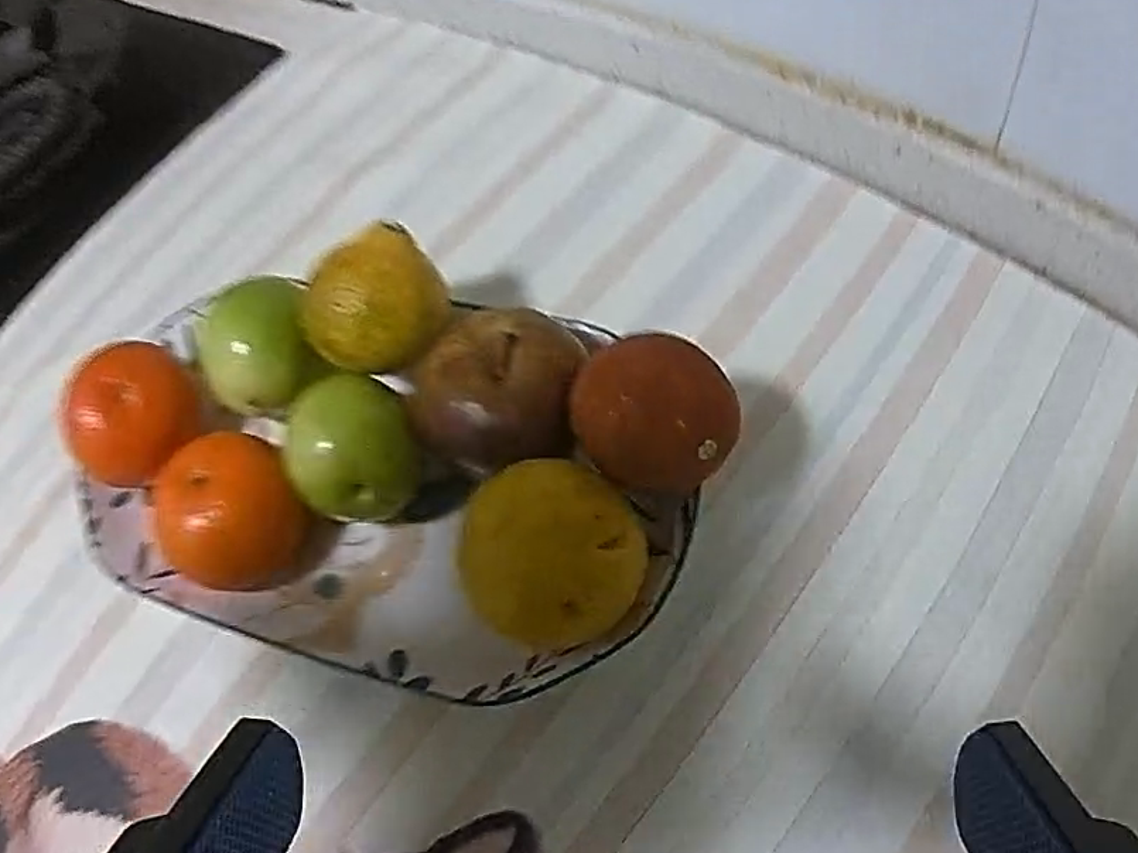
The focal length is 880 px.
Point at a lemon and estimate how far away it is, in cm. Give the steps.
Location: (547, 539)
Opposite edges: (480, 486), (617, 623)
Apparent size = √((617 - 480)² + (623 - 486)²) = 194 px
True size ≈ 6.2 cm
Depth = focal length × true size / apparent size = 880 × 6.2 / 194 = 28.1 cm
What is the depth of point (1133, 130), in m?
0.293
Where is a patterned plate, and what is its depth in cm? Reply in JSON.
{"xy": [375, 603], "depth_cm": 32.4}
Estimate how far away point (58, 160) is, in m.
0.477
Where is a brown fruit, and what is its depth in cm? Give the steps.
Location: (649, 405)
Opposite edges: (595, 353), (715, 473)
Apparent size = √((715 - 595)² + (473 - 353)²) = 170 px
True size ≈ 5.5 cm
Depth = focal length × true size / apparent size = 880 × 5.5 / 170 = 28.5 cm
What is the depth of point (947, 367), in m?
0.359
